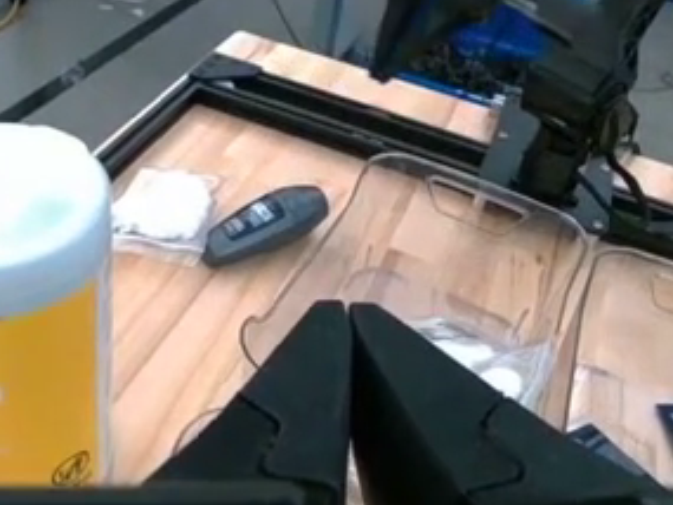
For this image, determine the depth of pixel (x=72, y=201). [m]
0.322m.
Less than 5m from the camera: is that where pixel (x=648, y=128) is?
Yes.
How far is it from the dark grey stick at (x=265, y=220) over to pixel (x=414, y=156) in m?
0.217m.
Tell me the distance from the viewpoint to the dark grey stick at (x=265, y=220). [m]
0.623m.
What's the camera's distance to pixel (x=414, y=156) in m?
0.776m.
How far is pixel (x=648, y=128) away from pixel (x=72, y=201) in m?
2.806m.
i need the depth for pixel (x=126, y=208)
[m]
0.637m.
